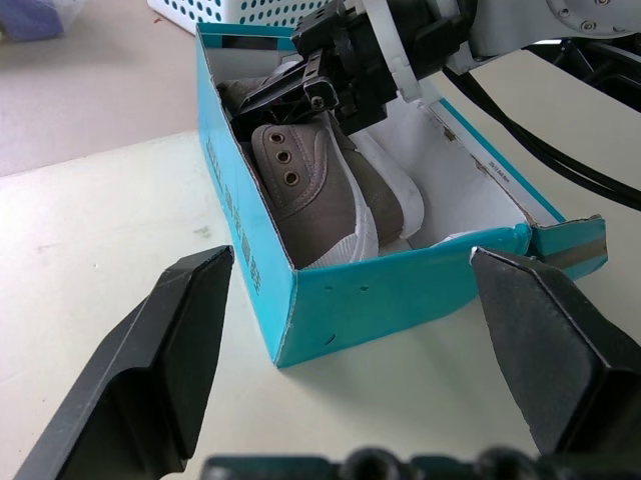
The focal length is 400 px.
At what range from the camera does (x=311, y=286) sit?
0.140 m

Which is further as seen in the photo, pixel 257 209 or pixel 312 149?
pixel 312 149

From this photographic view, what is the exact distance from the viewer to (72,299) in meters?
0.209

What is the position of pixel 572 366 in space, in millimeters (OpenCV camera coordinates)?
(43, 21, 66)

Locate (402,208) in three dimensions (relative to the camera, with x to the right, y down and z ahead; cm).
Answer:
(4.7, -1.9, 22.3)

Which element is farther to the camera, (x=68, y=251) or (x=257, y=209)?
(x=68, y=251)

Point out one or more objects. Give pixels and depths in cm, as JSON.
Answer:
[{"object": "grey shoes", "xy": [321, 184], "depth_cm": 20.5}]

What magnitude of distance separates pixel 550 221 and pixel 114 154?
0.954 ft

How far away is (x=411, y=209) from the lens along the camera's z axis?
224mm

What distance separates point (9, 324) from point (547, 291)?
234 mm

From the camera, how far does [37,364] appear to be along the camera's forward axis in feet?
0.600

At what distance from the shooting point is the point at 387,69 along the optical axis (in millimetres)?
181

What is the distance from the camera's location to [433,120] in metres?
0.228

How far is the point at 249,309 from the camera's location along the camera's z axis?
0.225m

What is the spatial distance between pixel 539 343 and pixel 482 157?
15.0 cm

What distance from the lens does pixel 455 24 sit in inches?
6.57

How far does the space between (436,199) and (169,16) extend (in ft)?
1.275

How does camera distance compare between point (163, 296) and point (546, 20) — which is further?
point (546, 20)
